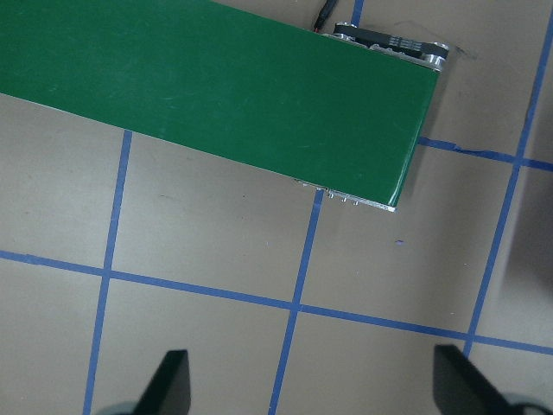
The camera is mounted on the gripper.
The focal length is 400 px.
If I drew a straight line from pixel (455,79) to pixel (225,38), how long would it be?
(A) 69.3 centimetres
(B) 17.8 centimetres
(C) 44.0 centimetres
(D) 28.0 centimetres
D
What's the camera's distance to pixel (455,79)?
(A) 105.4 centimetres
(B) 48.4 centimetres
B
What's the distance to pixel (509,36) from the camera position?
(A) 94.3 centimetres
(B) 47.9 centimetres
B
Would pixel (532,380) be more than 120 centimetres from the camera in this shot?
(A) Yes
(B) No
B
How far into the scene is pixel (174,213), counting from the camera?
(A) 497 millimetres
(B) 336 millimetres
A
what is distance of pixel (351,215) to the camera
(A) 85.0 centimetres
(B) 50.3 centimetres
B
